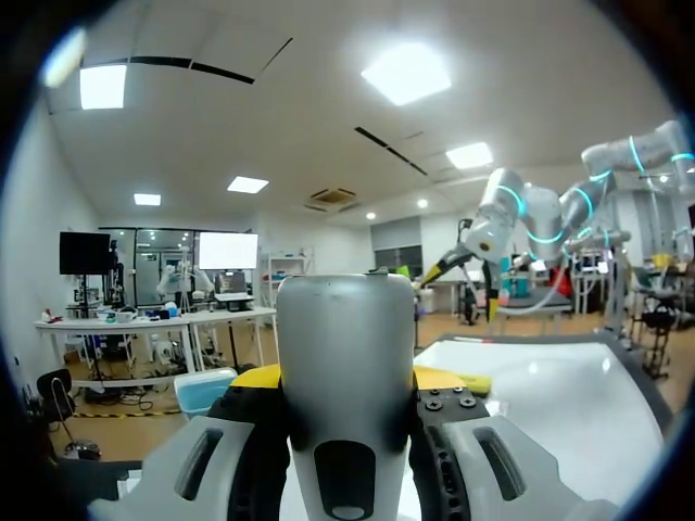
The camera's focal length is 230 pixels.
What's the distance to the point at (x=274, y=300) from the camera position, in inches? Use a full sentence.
The distance between the lens and the point at (x=274, y=300) is 171.3 in.
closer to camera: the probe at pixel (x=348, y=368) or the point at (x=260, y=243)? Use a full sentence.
When the probe at pixel (x=348, y=368) and the point at (x=260, y=243) are compared by distance to the camera, the closer is the probe at pixel (x=348, y=368).
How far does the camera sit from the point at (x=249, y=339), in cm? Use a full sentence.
The depth of the point at (x=249, y=339) is 358.8 cm.
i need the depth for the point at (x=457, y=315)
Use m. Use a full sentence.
The point at (x=457, y=315) has a depth from the camera of 4.833 m.
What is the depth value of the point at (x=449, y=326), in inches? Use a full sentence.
The point at (x=449, y=326) lies at roughly 155.7 in from the camera.
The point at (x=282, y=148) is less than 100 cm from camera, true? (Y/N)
N
